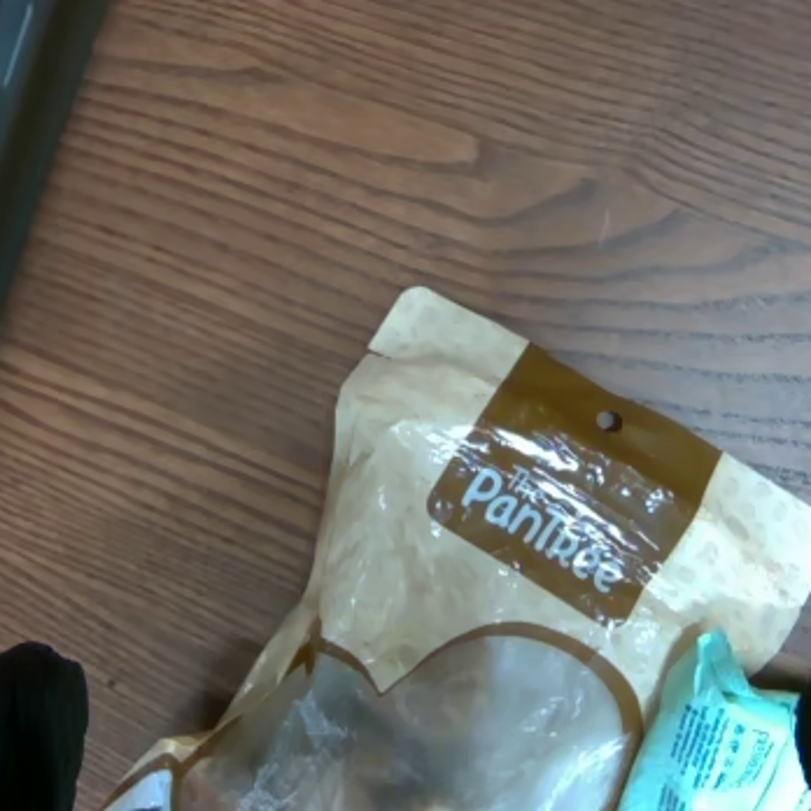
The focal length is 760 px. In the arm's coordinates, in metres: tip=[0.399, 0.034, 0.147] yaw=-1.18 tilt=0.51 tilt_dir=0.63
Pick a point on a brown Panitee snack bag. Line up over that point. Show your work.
Brown Panitee snack bag: pixel (553, 537)
Where the gripper would land: (486, 554)
Gap right in the picture ≈ 0.019 m
Gap up in the picture ≈ 0.005 m
Picture right, in the arm's axes = (cos(yaw), sin(yaw)) = (cos(-1.18), sin(-1.18)) = (0.381, -0.925)
Picture up, in the arm's axes = (-sin(yaw), cos(yaw)) = (0.925, 0.381)
Move = gap right × picture right + gap up × picture up = 0.019 × (0.381, -0.925) + 0.005 × (0.925, 0.381) = (0.012, -0.016) m
New position = tip + move = (0.399, 0.034) + (0.012, -0.016) = (0.411, 0.018) m
Distance to move = √(0.012² + (-0.016)²) = 0.02000 m
Already lined up (within 0.02 m)? 0.02000 ≥ 0.02, so no
